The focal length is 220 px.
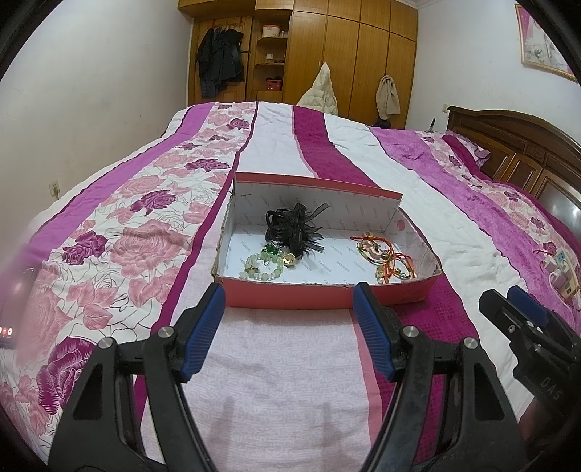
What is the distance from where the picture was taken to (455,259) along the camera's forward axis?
0.320 meters

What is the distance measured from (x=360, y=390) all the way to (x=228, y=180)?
44.6 cm

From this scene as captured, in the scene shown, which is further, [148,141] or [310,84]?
[310,84]

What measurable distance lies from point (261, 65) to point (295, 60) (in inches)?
22.10

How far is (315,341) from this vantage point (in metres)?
0.199

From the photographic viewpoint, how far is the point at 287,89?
2.160m

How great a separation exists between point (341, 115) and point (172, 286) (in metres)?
2.667

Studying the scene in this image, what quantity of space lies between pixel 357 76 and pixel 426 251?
8.584 feet

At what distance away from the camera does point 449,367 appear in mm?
54

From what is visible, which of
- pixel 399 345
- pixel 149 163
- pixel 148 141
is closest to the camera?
pixel 399 345

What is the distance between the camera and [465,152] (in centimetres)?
111.2

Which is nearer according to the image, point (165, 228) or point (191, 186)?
point (165, 228)

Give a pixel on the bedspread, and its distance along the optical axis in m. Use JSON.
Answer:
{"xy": [283, 381], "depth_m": 0.162}

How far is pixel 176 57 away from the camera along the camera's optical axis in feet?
6.282

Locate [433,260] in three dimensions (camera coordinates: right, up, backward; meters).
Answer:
(0.200, -0.040, -0.253)

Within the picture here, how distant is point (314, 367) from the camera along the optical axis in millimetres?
175

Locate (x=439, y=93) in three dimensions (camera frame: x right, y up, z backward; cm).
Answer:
(160.9, 144.3, -159.2)

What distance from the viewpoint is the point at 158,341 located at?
0.062 meters
